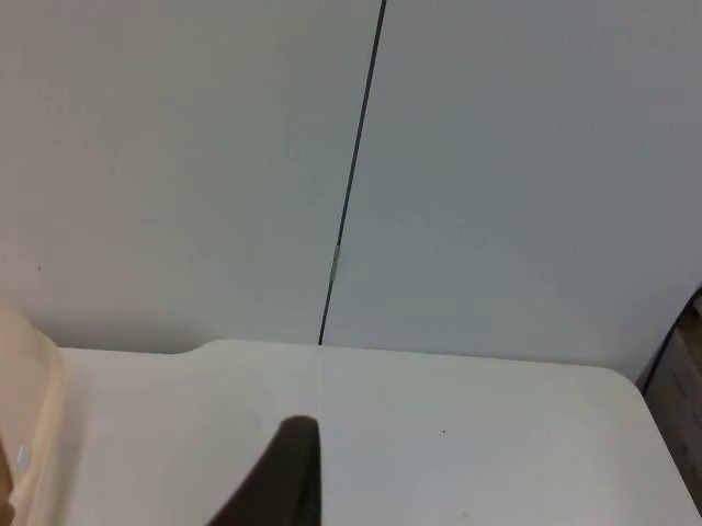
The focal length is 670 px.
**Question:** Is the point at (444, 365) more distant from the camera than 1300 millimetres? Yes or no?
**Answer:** no

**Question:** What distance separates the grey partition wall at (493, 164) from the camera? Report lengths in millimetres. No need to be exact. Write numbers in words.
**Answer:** six hundred eleven millimetres

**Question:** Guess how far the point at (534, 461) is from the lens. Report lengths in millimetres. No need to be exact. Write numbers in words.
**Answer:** six hundred eighty-four millimetres

